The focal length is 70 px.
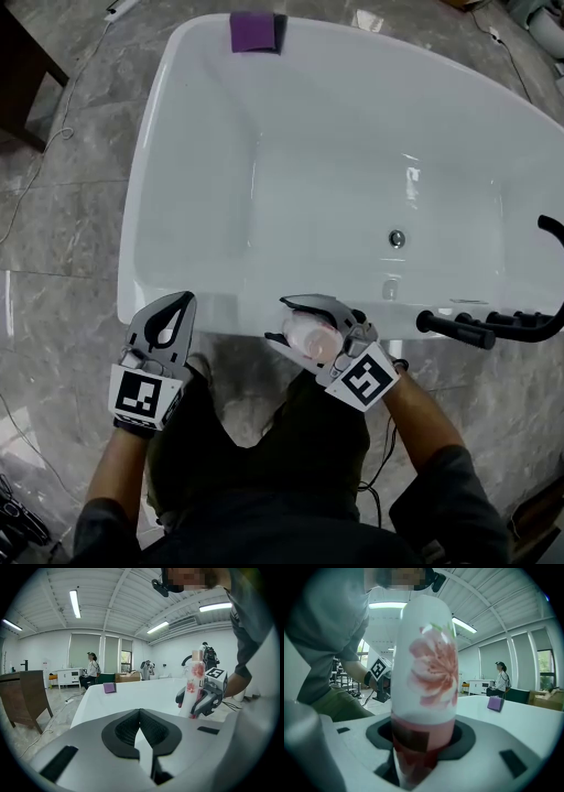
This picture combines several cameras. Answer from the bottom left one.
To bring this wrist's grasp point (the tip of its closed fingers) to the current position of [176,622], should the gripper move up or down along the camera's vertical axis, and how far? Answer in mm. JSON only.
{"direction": "up", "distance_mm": 2345}

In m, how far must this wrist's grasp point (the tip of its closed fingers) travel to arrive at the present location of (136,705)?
0.768

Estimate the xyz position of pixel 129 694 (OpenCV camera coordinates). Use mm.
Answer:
(-118, 192, 785)

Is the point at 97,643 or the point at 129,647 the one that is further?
the point at 129,647

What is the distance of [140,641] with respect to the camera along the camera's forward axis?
3.851 metres

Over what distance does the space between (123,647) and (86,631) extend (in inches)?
80.59

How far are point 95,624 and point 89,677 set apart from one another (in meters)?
2.497

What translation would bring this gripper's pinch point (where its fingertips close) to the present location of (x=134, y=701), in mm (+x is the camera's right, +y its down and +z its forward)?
(-70, 238, 703)

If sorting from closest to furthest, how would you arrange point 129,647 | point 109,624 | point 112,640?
1. point 109,624
2. point 112,640
3. point 129,647

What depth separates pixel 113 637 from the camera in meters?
3.009

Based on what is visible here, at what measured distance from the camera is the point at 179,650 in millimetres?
2847

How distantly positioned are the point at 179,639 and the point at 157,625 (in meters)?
1.451

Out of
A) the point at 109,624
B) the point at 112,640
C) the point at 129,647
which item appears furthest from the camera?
the point at 129,647

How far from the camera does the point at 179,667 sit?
9.708 feet

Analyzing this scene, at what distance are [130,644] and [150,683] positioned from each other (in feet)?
11.423

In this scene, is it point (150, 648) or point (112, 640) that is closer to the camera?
point (112, 640)

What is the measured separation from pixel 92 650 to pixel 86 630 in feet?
3.534

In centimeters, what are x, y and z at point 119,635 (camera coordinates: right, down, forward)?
(-107.4, -237.1, 313.0)

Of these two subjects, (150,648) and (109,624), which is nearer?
(109,624)

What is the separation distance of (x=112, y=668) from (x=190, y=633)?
415.4 cm

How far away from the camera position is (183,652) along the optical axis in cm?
270.1

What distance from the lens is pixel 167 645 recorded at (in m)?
3.365

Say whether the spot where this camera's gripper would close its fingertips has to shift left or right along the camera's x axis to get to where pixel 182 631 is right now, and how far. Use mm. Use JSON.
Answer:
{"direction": "right", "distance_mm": 1876}

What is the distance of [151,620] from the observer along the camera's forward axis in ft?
6.825

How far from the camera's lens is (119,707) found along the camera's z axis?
2.331 ft

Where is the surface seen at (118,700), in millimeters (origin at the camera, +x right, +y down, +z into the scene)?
(-238, 248, 706)

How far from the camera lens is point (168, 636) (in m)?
2.818
